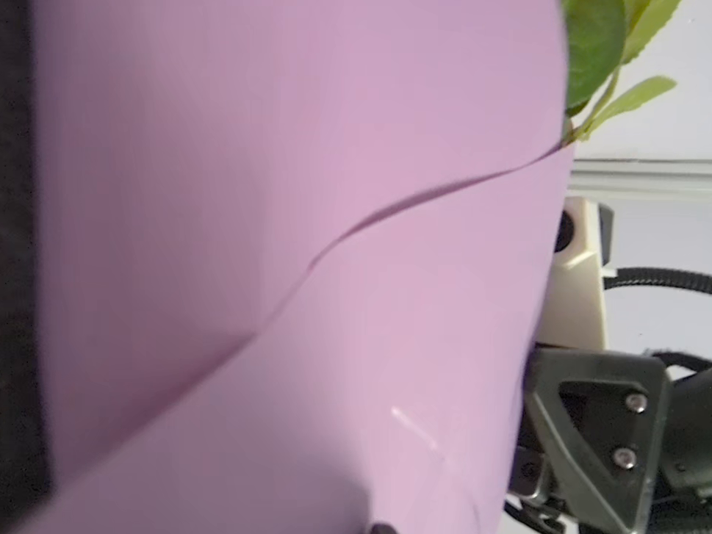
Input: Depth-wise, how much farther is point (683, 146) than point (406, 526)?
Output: Point (683, 146) is farther by 52.9cm.
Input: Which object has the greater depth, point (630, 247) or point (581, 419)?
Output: It would be point (630, 247).
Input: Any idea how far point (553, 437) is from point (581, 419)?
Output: Around 1.8cm.
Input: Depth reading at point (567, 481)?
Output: Somewhere near 21.3cm.
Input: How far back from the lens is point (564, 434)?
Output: That's 20.9cm.
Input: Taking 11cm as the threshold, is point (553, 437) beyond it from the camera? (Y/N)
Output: Y
